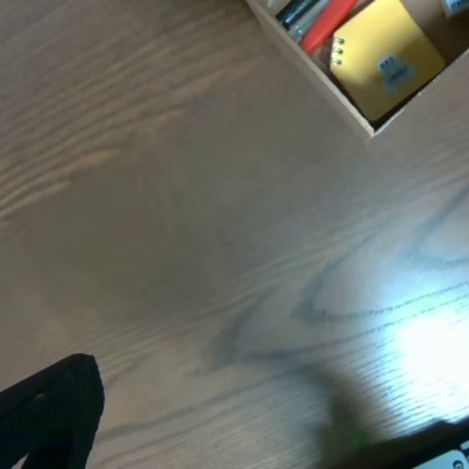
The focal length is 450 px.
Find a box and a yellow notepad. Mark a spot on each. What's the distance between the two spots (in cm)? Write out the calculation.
Box: pixel (454, 40), depth ≈ 37.8 cm
Yellow notepad: pixel (386, 60), depth ≈ 37.4 cm
Gap across the image ≈ 6.1 cm
Depth gap = 37.8 - 37.4 = 0.4 cm
Distance = sqrt(gap across the image^2 + depth gap^2) = sqrt(6.1^2 + 0.4^2) = 6.1 cm
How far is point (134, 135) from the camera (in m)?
0.414
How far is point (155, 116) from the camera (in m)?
0.411
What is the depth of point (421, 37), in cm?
37.1
